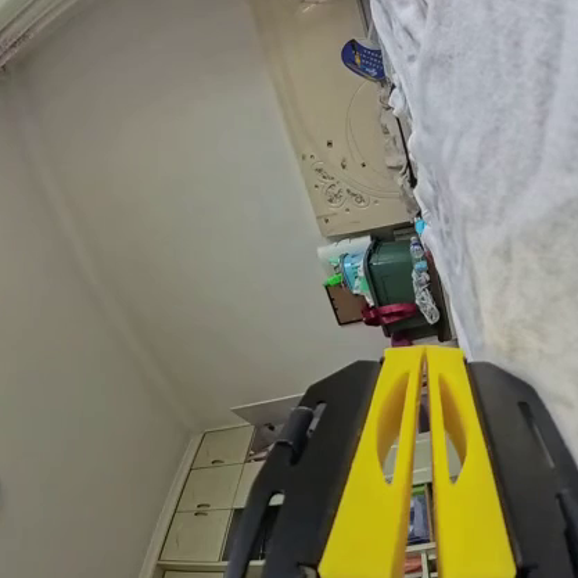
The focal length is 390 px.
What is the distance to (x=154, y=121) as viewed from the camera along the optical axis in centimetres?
328.6

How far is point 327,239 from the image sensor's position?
360.4cm

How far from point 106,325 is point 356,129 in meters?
3.42

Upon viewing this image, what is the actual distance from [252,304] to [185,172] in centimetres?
145.4

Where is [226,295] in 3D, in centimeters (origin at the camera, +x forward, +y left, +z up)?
(411.1, 64.8, -6.1)

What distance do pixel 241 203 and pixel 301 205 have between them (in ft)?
1.78

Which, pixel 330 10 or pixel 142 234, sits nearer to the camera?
pixel 330 10

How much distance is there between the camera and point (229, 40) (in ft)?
9.45

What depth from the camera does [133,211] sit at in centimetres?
377.1

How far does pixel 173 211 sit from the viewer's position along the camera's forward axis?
146.47 inches

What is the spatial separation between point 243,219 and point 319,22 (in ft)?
5.86

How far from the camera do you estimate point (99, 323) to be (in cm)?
436.8

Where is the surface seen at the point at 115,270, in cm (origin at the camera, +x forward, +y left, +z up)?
(416.8, 188.4, 22.8)

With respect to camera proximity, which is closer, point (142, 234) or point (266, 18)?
point (266, 18)

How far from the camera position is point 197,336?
14.664ft

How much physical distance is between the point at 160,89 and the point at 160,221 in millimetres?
1203

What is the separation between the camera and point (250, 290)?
4034 mm

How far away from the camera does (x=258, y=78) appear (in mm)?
3008

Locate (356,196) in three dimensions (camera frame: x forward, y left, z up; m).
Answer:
(3.343, -0.558, 0.813)

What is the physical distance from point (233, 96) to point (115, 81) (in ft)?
3.55
